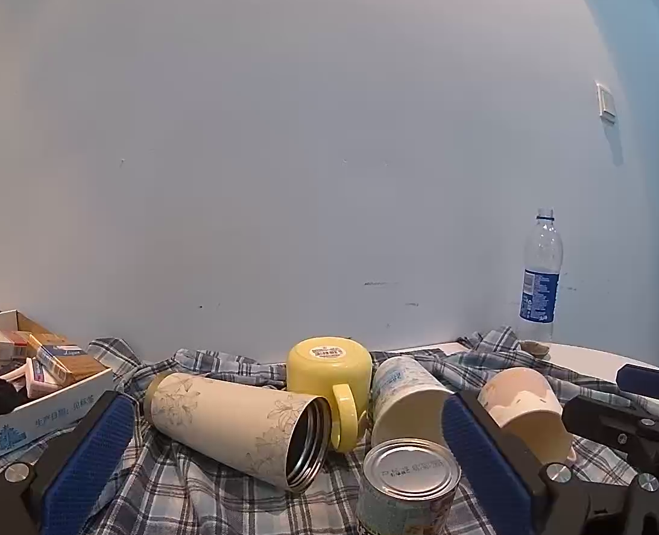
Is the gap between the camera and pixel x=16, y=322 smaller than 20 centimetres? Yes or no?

No

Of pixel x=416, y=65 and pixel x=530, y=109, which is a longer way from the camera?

Pixel x=530, y=109

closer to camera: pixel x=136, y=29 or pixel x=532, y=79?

Pixel x=136, y=29

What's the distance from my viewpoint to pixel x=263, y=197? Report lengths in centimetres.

49.7 centimetres

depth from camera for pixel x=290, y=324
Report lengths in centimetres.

53.7 centimetres

